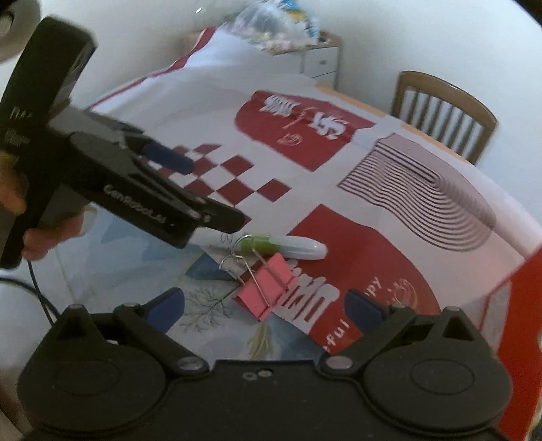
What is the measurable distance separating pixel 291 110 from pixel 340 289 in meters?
0.33

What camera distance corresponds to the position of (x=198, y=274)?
0.744 ft

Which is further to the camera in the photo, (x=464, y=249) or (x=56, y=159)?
(x=464, y=249)

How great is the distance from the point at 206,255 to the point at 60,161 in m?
0.16

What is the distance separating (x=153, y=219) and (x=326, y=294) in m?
0.15

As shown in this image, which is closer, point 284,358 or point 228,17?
point 284,358

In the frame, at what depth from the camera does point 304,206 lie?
277mm

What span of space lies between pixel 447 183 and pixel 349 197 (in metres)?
0.16

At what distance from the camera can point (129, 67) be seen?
634 mm

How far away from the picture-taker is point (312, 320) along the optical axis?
189mm

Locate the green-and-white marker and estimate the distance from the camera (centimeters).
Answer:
(288, 245), 22.2 centimeters

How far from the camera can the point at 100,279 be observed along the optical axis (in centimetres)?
21.9

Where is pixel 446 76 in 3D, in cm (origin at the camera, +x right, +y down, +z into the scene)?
(72.2, -61.9, 66.2)

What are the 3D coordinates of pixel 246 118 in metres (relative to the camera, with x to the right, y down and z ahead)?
(-0.033, -0.195, 0.402)

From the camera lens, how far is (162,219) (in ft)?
0.41

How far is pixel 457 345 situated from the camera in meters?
0.05

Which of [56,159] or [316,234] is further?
[316,234]

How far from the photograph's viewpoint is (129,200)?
11.3cm
